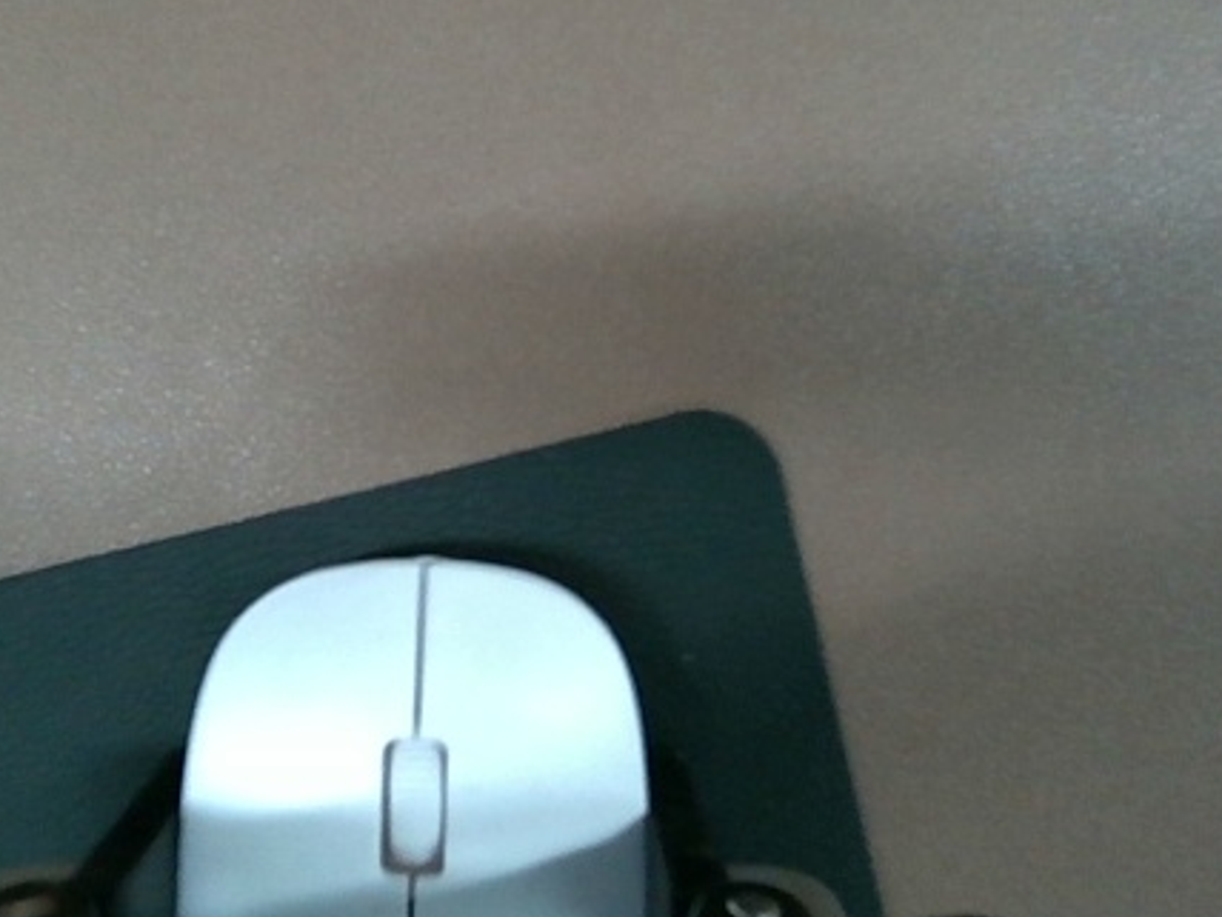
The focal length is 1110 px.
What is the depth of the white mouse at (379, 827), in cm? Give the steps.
Physical span ≈ 5.5 cm
Opposite edges: (181, 827), (643, 827)
Span in pixels = 643 - 181 = 462 px
Distance = focal length * physical span / span in pixels = 1110 * 5.5 / 462 = 13.2 cm
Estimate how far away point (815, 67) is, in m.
0.148
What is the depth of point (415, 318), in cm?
15.2
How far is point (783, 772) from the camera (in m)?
0.150
